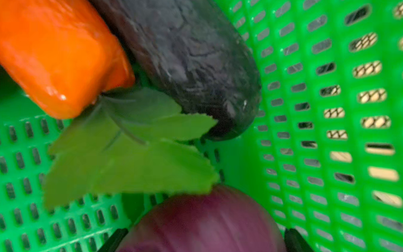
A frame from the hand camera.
camera range to point (316, 238): 88 mm.
closer one (point (272, 22), point (129, 213)): Point (272, 22).
the carrot at (44, 39) distance from lens: 66 mm.
depth of point (175, 97): 78 mm.
